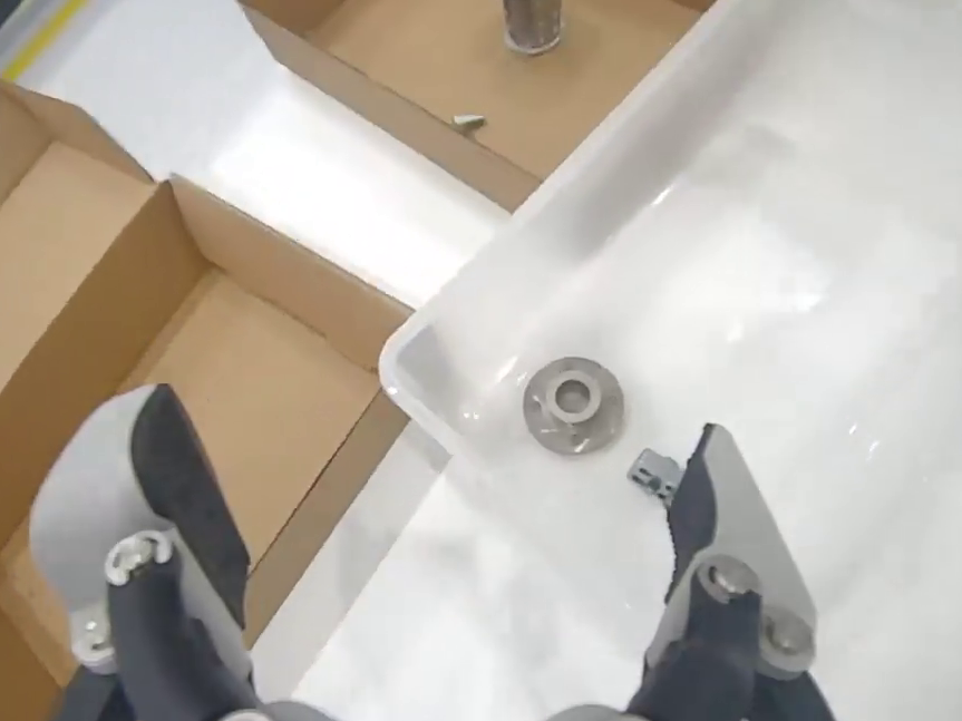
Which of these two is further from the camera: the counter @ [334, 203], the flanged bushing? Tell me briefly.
The counter, I'd say.
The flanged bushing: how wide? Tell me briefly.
Probably around 5.5 centimetres.
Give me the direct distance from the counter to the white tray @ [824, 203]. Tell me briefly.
30.7 centimetres
